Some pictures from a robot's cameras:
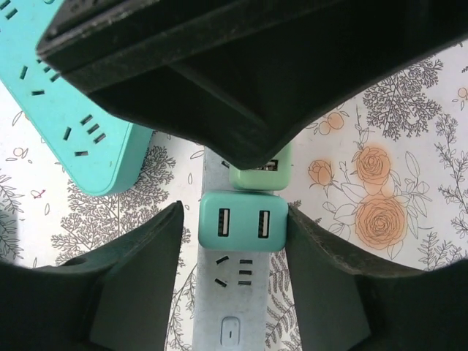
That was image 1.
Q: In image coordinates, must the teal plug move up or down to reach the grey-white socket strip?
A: Down.
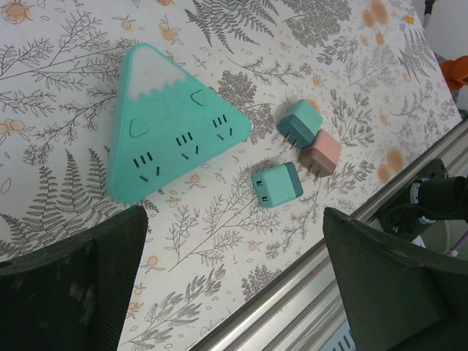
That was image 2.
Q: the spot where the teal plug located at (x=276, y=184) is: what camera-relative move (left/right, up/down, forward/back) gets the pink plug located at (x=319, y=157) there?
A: 5.6 cm left, then 3.1 cm down, then 3.4 cm back.
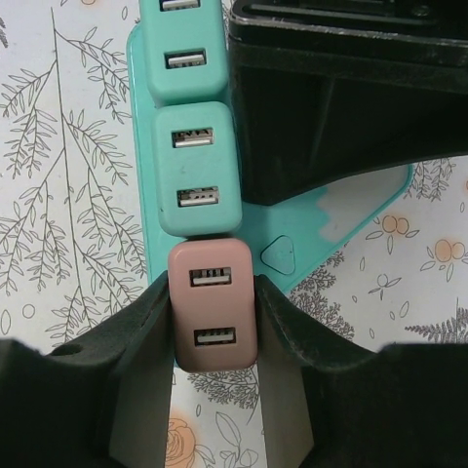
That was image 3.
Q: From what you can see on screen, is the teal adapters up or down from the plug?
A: Up.
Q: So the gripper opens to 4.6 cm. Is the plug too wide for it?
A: Nope.
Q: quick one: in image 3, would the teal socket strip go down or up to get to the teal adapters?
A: Up.
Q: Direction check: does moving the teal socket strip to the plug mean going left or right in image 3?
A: Left.
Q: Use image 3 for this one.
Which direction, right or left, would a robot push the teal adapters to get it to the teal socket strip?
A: Right.
